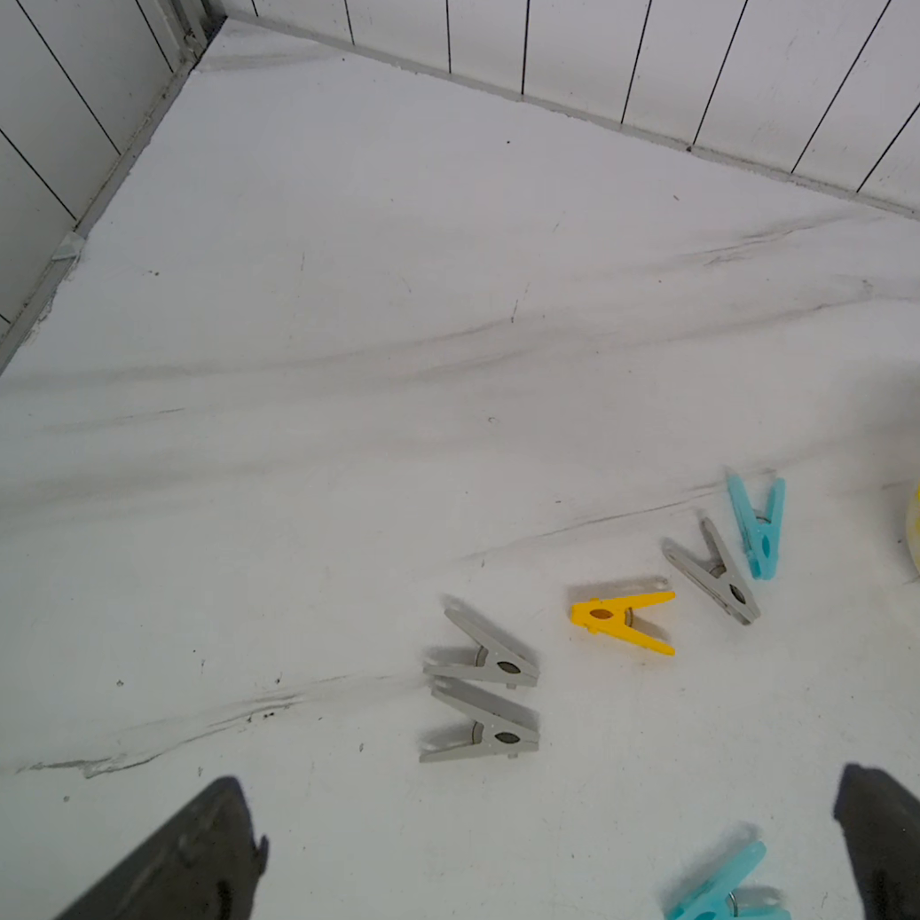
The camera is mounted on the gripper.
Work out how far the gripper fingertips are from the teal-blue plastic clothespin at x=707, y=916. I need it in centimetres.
It's 24.0 centimetres.
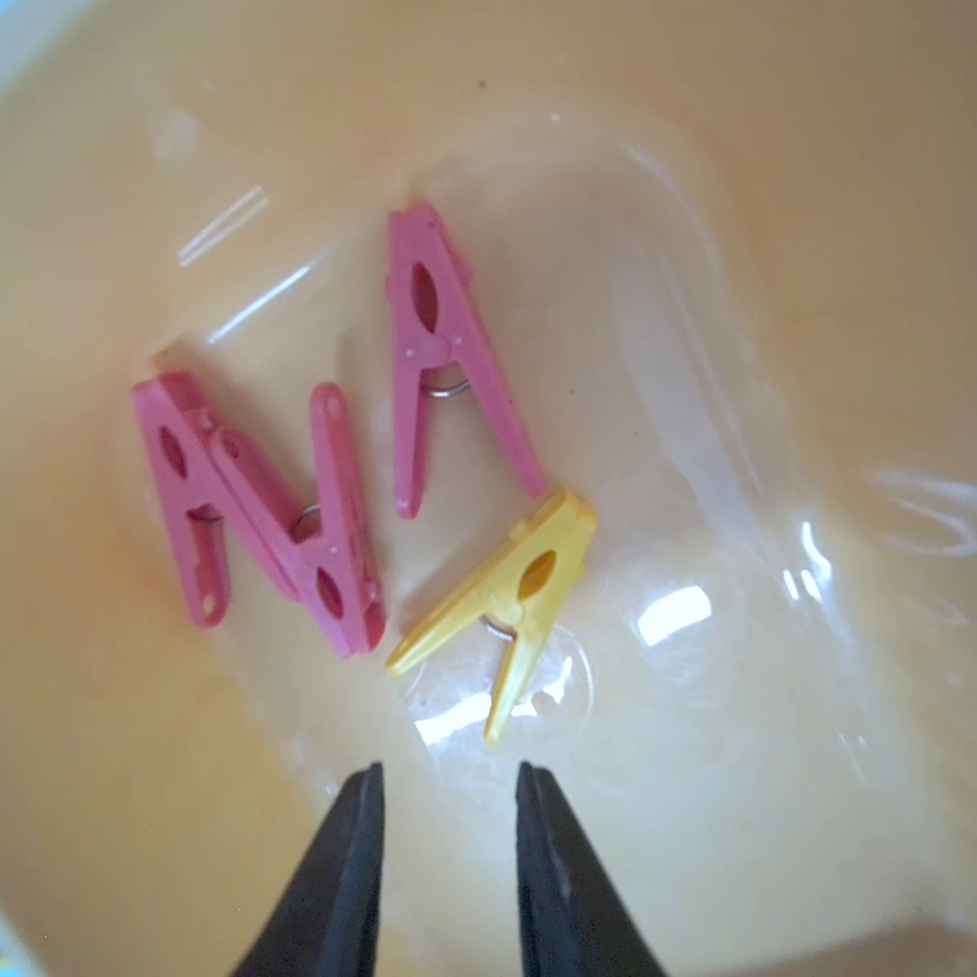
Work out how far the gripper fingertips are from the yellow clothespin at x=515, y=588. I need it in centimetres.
It's 4.0 centimetres.
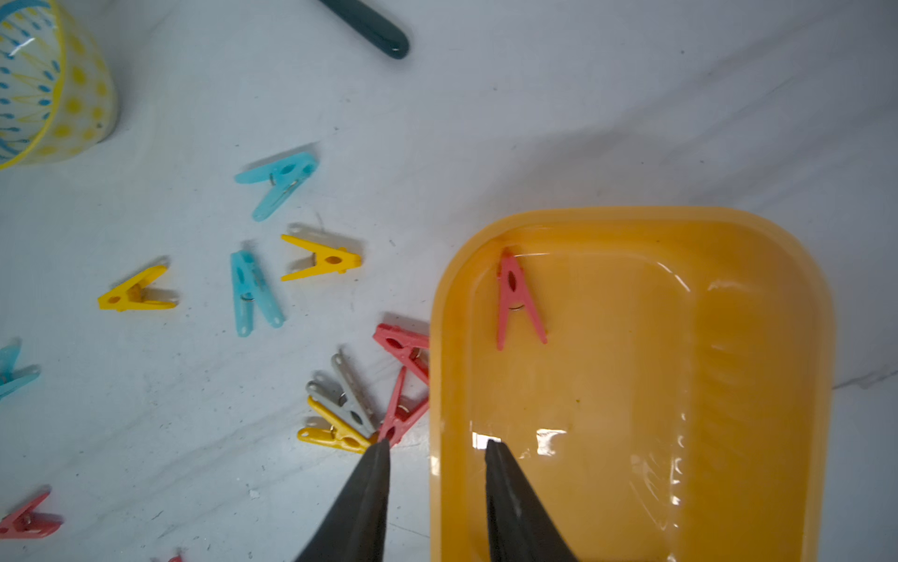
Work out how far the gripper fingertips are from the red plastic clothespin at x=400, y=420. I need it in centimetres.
It's 12.1 centimetres.
